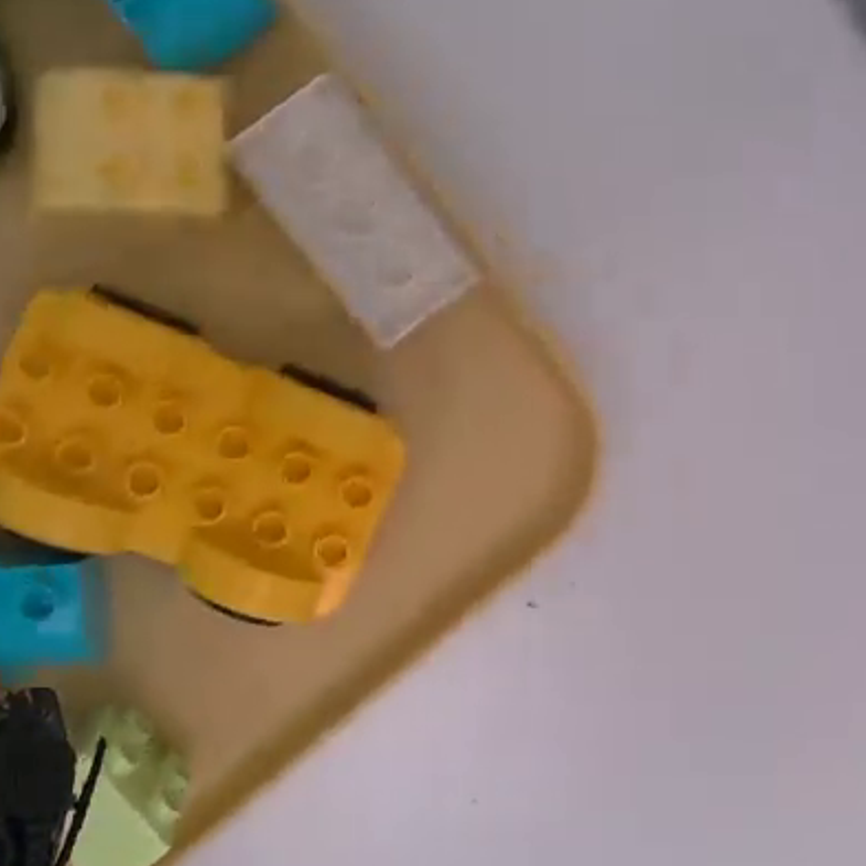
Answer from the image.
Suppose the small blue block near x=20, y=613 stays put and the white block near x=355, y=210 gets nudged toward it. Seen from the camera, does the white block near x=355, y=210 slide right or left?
left

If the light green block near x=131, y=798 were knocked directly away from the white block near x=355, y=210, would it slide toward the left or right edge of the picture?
left

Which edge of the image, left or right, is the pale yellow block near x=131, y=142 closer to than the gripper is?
left

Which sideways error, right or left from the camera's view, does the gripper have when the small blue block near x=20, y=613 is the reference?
right

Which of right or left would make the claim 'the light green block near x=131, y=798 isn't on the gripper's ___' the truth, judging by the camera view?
right

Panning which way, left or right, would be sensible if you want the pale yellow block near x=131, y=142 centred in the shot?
left

